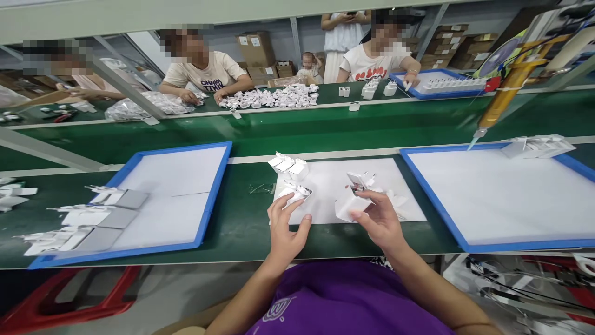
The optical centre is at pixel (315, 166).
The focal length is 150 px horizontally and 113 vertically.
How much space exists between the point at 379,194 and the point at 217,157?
0.520 meters

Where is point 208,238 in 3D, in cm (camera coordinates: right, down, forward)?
(-25.9, 23.3, 36.7)

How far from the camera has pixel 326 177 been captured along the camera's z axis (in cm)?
45.3

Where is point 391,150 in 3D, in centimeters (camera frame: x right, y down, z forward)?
(26.2, -7.2, 52.0)

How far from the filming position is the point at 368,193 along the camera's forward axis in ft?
0.760

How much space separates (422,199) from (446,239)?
12.2cm

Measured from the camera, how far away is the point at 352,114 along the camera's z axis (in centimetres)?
76.7

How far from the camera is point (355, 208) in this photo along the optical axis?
8.73 inches

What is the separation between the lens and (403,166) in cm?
46.3

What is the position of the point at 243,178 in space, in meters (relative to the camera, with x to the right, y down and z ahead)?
(-0.227, 0.050, 0.483)

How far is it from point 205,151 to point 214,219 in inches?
12.34

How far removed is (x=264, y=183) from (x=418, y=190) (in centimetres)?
43.4

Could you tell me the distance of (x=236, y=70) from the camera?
0.945 metres

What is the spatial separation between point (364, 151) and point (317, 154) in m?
0.169

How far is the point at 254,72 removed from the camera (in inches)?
95.46

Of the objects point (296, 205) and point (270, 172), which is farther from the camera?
point (270, 172)

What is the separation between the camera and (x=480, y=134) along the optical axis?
1.098 ft

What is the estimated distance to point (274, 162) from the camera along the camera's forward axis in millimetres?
424

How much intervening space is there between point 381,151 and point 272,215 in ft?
1.423
